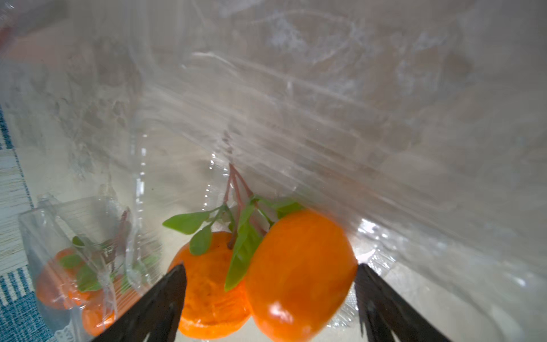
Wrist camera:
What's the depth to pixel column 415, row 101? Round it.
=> Roughly 10 cm
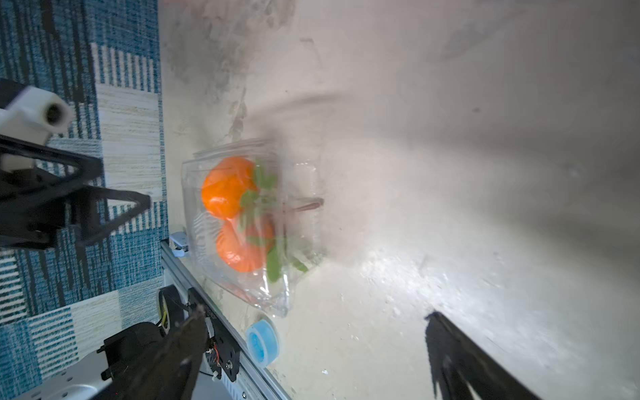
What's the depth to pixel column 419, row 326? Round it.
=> Roughly 17 cm
